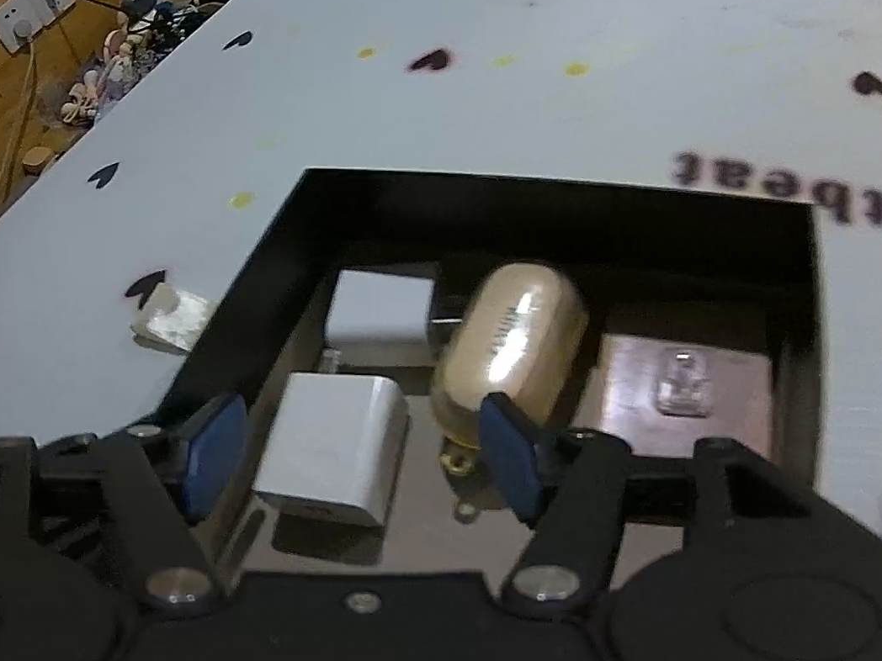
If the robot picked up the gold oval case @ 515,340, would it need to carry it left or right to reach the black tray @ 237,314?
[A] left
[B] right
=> [A] left
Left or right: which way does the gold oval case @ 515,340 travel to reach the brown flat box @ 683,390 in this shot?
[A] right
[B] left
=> [A] right
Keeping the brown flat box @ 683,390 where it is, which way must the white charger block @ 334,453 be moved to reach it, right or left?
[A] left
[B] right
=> [B] right
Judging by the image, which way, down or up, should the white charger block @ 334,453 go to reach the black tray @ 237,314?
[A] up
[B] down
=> [A] up
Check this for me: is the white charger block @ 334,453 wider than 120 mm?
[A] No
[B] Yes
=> [A] No
